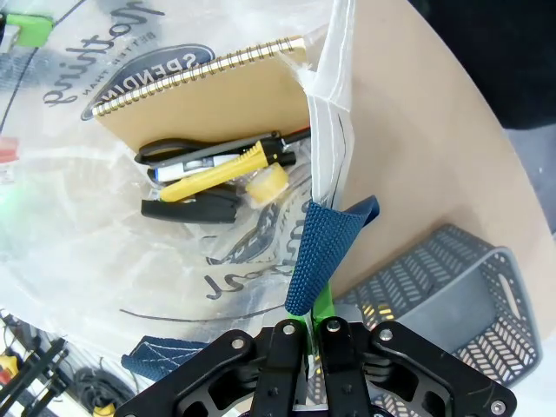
Can you see whether the spot at pixel (342, 233) or the spot at pixel (459, 71) is farther from the camera? Tell me briefly.
Answer: Probably the spot at pixel (459, 71).
Can you see whether the spot at pixel (549, 294) or the spot at pixel (258, 345) is farther from the camera? Tell me briefly.
Answer: Probably the spot at pixel (549, 294).
Can you see whether the spot at pixel (469, 333) or the spot at pixel (95, 360) is farther from the camera? Tell me briefly.
Answer: Probably the spot at pixel (95, 360).
Say the depth of the spot at pixel (446, 142). Use centimetres. Tell me briefly.
Answer: Looks like 35.5 cm.
